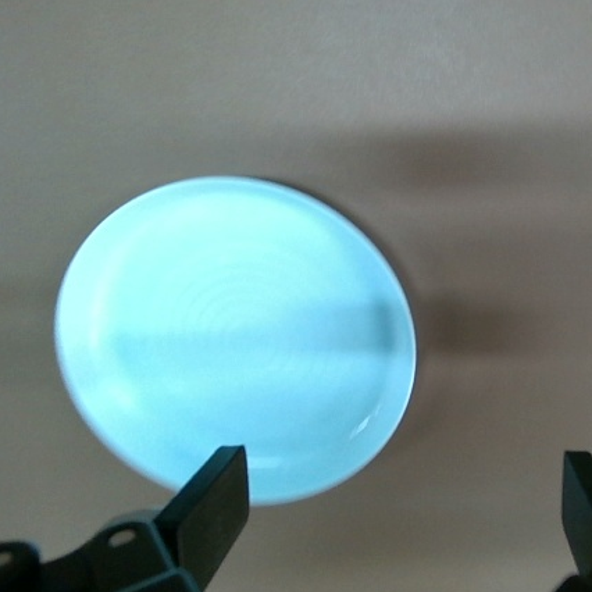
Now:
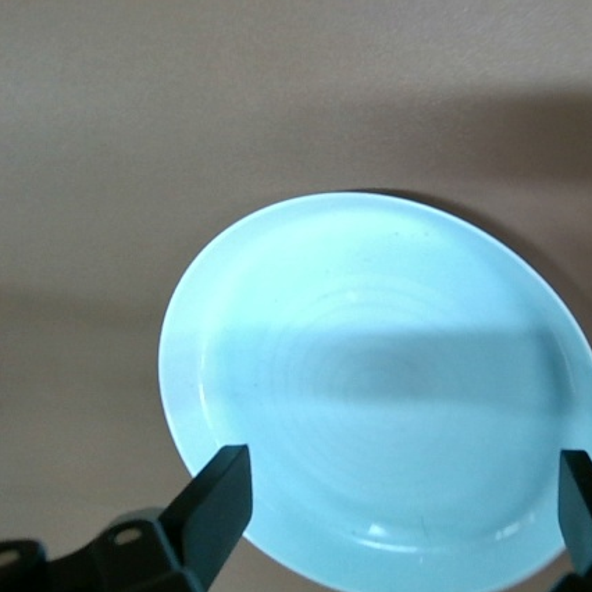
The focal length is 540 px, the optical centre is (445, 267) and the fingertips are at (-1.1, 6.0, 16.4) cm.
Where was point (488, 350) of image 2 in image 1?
[334, 306]
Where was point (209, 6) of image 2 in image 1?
[90, 37]
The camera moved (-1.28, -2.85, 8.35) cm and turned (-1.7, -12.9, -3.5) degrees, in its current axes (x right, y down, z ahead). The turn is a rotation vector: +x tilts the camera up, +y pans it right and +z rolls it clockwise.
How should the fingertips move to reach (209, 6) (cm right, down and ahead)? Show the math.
Same point in image 1: (90, 37)
Lens distortion: small
With the camera's turn undone = (90, 37) rotated by (1.7, 12.9, 3.5) degrees = (254, 28)
Parallax in x = 254 - 209 = 45 px
Pixels from centre = 254 - 445 = -191 px
Depth = (focal length × move right - pixels from centre × move ahead) / parallax = (540 × (-1.28) - (-191) × 8.35) / 45 = (-691.2 - (-1594.85)) / 45 = 903.65 / 45 = 20.1 cm
Right of the camera ≈ -8.9 cm
Down from the camera ≈ -9.8 cm
From the fingertips = (right, down, depth) - fingertips = (-8.9, -9.8, 20.1) - (-1.1, 6.0, 16.4) = (-7.8, -15.8, 3.7) cm
Would closing now pinch that exact spot? no
